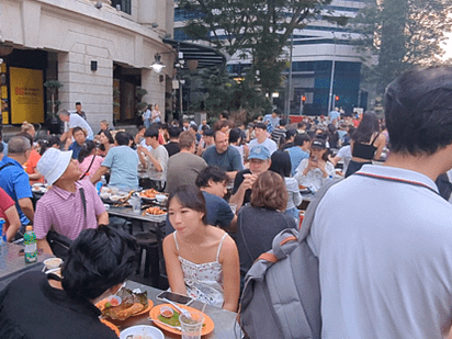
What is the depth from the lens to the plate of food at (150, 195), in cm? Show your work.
Edge pixels: (140, 191), (161, 193)
Physical size across the view ≈ 33.0 cm
Apparent size = sqrt((161 - 140)^2 + (193 - 191)^2) = 21 px
Focal length ≈ 340 px
Distance = focal length * physical size / apparent size = 340 * 33.0 / 21 = 534.3 cm
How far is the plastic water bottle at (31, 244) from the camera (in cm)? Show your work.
Edge pixels: (30, 226), (30, 263)
Physical size across the view ≈ 33.8 cm
Apparent size = 263 - 226 = 37 px
Distance = focal length * physical size / apparent size = 340 * 33.8 / 37 = 310.6 cm
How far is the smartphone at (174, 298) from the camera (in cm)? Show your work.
Edge pixels: (157, 295), (193, 300)
Physical size across the view ≈ 27.3 cm
Apparent size = sqrt((193 - 157)^2 + (300 - 295)^2) = 36 px
Distance = focal length * physical size / apparent size = 340 * 27.3 / 36 = 257.8 cm
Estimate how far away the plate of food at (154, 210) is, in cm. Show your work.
Edge pixels: (144, 210), (165, 211)
Physical size across the view ≈ 29.5 cm
Apparent size = sqrt((165 - 144)^2 + (211 - 210)^2) = 21 px
Distance = focal length * physical size / apparent size = 340 * 29.5 / 21 = 477.6 cm
